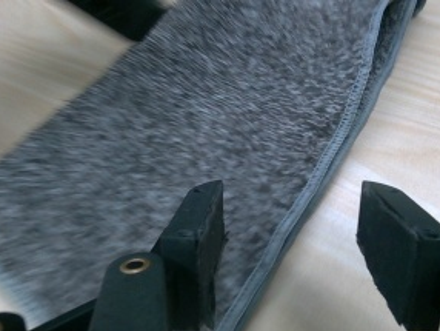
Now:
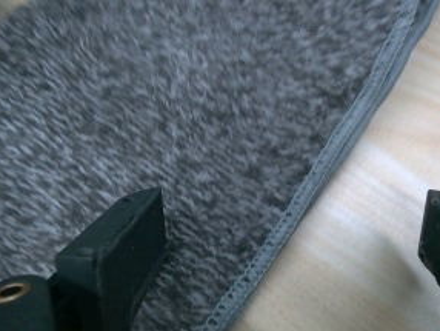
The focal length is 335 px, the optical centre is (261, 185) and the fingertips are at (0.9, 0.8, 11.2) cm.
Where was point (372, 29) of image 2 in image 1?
[342, 77]
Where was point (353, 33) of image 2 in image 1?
[329, 81]
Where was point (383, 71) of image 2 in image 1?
[354, 106]
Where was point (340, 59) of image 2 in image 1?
[322, 101]
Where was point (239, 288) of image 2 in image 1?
[257, 273]
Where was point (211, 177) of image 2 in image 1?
[230, 195]
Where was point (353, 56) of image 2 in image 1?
[331, 98]
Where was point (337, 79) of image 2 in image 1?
[321, 116]
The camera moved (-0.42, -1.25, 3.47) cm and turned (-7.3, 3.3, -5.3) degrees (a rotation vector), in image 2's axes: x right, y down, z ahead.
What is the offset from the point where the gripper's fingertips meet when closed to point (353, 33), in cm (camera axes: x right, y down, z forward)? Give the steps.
Match in image 1: (329, 81)
Lens distortion: small
Without the rotation = (329, 81) rotated by (7.3, -3.3, 5.3) degrees = (324, 40)
Disparity in x = 324 - 353 = -29 px
Pixels from centre = 324 - 261 = 63 px
Depth = (focal length · move right - pixels from centre · move ahead) / disparity = (335 · (-0.42) - 63 · 3.47) / (-29) = (-140.7 - 218.61) / (-29) = -359.31 / (-29) = 12.4 cm
Right of the camera = (x - centre x) · depth / focal length = (353 - 261) · 12.4 / 335 = 3.4 cm
Down from the camera = (y - centre y) · depth / focal length = (33 - 185) · 12.4 / 335 = -5.6 cm
Offset = (right, down, depth) - fingertips = (3.4, -5.6, 12.4) - (0.9, 0.8, 11.2) = (2.5, -6.4, 1.2) cm
Is that point where the fingertips would close? no
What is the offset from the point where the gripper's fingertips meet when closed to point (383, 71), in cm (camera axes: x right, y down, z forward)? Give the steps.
Match in image 1: (354, 106)
Lens distortion: small
Without the rotation = (354, 106) rotated by (7.3, -3.3, 5.3) degrees = (346, 69)
Disparity in x = 346 - 383 = -37 px
Pixels from centre = 346 - 261 = 85 px
Depth = (focal length · move right - pixels from centre · move ahead) / disparity = (335 · (-0.42) - 85 · 3.47) / (-37) = (-140.7 - 294.95) / (-37) = -435.65 / (-37) = 11.8 cm
Right of the camera = (x - centre x) · depth / focal length = (383 - 261) · 11.8 / 335 = 4.3 cm
Down from the camera = (y - centre y) · depth / focal length = (71 - 185) · 11.8 / 335 = -4.0 cm
Offset = (right, down, depth) - fingertips = (4.3, -4.0, 11.8) - (0.9, 0.8, 11.2) = (3.4, -4.8, 0.6) cm
Is that point where the fingertips would close? no
